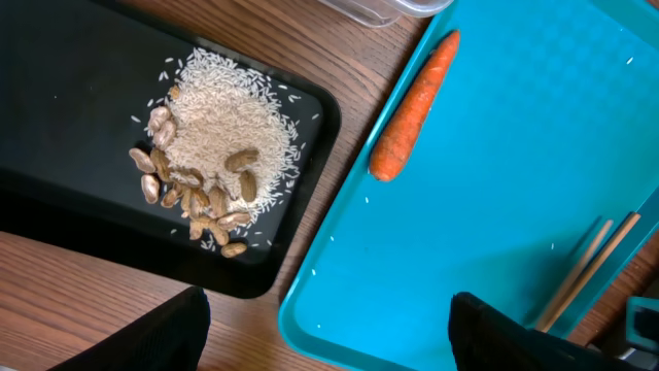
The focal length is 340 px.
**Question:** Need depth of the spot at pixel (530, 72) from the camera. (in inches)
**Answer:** 11.0 inches

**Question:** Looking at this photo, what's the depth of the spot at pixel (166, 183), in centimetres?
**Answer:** 28.0 centimetres

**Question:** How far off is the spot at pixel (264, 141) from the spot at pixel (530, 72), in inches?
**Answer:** 9.1 inches

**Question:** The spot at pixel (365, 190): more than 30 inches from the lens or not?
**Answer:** No

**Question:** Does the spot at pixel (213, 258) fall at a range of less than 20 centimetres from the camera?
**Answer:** No

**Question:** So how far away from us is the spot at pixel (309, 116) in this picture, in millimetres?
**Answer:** 274 millimetres

